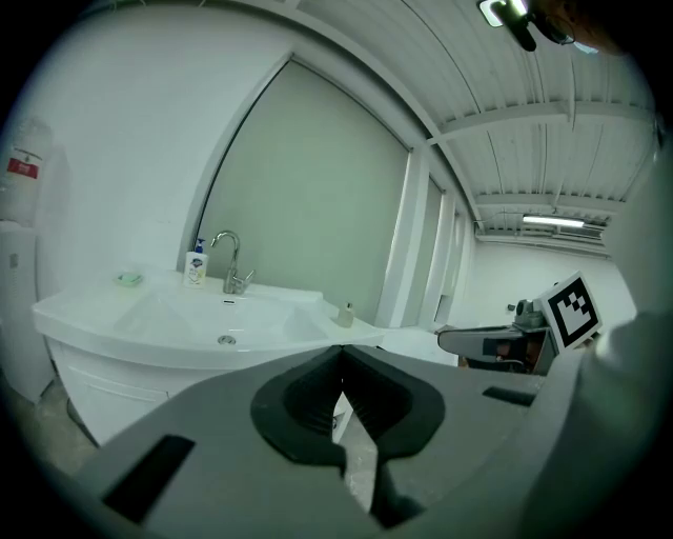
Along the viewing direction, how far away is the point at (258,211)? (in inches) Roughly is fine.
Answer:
The camera is 33 inches from the point at (258,211).
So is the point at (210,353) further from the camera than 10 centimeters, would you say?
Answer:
Yes
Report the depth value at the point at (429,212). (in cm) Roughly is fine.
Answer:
The point at (429,212) sits about 202 centimeters away.
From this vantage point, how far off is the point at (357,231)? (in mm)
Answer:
Somewhere near 1298 millimeters.
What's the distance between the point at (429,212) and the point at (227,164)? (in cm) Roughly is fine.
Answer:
I get 236 centimeters.
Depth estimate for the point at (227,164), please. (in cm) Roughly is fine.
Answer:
70 centimeters.
